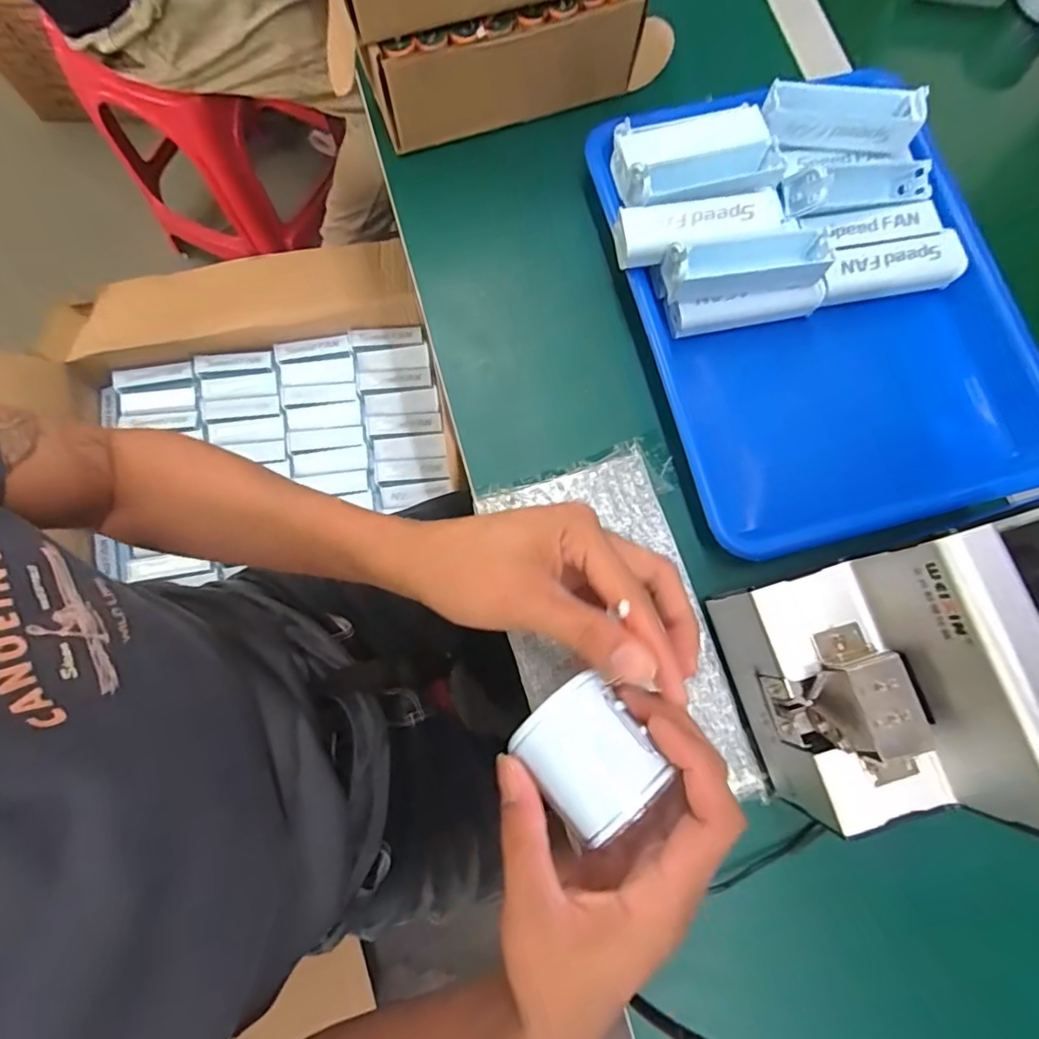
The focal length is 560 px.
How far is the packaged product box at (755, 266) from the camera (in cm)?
36.8
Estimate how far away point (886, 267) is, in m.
0.39
